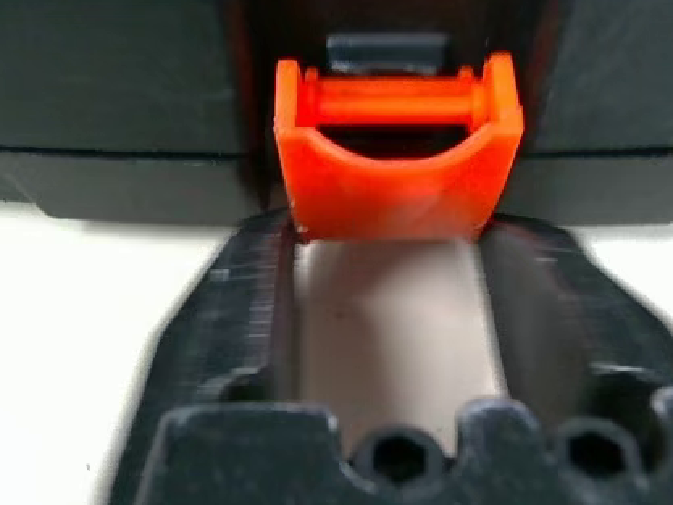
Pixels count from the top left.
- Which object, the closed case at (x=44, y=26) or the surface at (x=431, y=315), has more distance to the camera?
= surface at (x=431, y=315)
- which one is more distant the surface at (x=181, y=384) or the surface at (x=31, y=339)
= surface at (x=31, y=339)
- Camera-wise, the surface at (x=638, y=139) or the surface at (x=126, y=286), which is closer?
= surface at (x=638, y=139)
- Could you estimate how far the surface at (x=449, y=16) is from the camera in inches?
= 3.0
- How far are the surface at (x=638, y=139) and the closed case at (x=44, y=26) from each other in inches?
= 2.9
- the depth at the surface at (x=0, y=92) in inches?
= 3.0
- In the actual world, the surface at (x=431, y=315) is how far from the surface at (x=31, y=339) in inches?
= 2.6
